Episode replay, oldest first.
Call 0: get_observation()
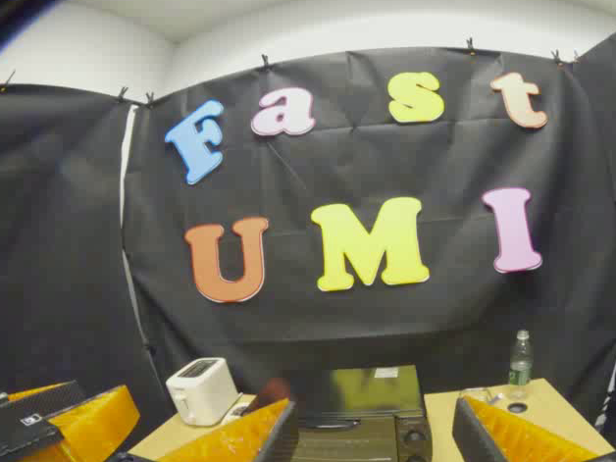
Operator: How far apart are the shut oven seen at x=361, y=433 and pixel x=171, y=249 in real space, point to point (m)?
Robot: I'd say 0.870 meters.
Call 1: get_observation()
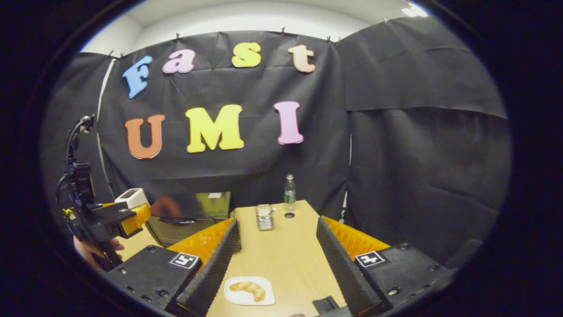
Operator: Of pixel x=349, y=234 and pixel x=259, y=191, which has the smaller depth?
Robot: I'd say pixel x=349, y=234.
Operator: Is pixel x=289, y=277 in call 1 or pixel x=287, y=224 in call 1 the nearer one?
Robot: Going with pixel x=289, y=277 in call 1.
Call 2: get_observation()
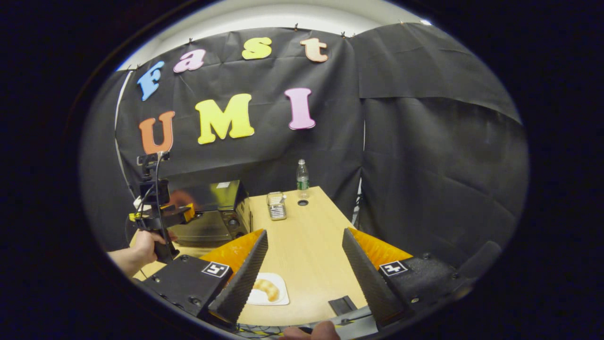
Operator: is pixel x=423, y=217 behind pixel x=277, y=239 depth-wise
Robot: yes
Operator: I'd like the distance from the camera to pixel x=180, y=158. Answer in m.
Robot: Estimated at 0.692 meters.
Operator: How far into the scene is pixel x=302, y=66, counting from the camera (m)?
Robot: Somewhere near 0.764 meters.
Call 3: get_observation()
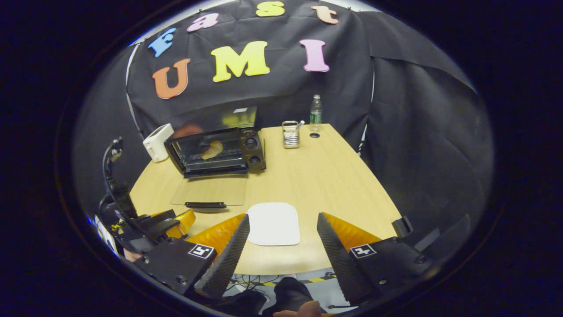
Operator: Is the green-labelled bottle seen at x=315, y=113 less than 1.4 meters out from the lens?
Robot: yes
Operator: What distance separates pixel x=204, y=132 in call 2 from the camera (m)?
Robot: That's 0.710 meters.
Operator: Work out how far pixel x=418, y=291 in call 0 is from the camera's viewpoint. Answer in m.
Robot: Somewhere near 0.886 meters.
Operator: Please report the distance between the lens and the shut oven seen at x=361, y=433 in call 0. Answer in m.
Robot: 0.418 meters.
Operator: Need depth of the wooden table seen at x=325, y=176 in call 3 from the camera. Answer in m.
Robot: About 0.463 meters from the camera.
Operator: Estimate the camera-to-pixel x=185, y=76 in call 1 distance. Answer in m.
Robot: That's 0.727 meters.
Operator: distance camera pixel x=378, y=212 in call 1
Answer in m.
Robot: Close to 0.823 meters.
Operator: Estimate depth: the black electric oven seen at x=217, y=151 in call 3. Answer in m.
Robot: Looks like 0.480 meters.
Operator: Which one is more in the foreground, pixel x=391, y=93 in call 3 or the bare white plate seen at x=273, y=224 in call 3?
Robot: Should be the bare white plate seen at x=273, y=224 in call 3.
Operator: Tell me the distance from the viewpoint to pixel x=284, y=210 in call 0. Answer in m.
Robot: About 1.014 meters from the camera.
